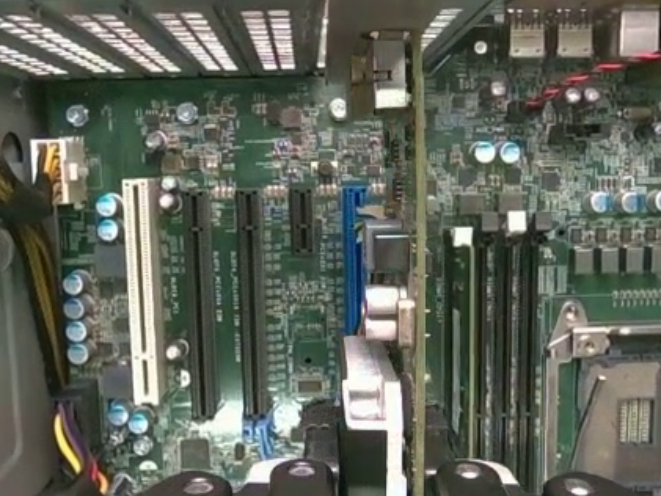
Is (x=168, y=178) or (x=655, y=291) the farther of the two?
(x=655, y=291)

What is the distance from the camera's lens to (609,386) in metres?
0.252

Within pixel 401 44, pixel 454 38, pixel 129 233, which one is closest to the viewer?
pixel 401 44

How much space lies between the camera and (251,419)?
24.6cm

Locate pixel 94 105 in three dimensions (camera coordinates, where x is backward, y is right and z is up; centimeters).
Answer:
(-23.5, -9.0, 5.4)

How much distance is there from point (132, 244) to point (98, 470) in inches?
3.15

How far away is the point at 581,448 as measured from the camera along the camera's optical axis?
0.838 feet

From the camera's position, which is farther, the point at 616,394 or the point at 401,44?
the point at 616,394

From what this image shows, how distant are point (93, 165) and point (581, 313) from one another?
0.662ft

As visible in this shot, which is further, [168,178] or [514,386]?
[514,386]

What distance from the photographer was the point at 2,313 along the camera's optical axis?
0.212 metres

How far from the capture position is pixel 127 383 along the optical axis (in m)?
0.242

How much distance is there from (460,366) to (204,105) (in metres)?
0.144

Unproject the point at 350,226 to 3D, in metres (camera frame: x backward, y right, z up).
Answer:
(-0.239, 0.008, 0.008)

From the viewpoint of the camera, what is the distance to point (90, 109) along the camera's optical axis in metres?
0.235

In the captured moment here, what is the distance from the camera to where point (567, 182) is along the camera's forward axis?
0.803 ft

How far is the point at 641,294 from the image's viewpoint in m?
0.250

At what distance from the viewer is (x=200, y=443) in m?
0.251

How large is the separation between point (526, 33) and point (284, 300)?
0.135 m

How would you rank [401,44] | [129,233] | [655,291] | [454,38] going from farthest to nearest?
1. [655,291]
2. [129,233]
3. [454,38]
4. [401,44]

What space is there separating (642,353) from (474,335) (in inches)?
2.82

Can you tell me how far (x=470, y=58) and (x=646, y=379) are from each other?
149 millimetres

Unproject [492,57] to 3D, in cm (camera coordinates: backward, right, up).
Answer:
(-23.6, 6.2, 7.4)
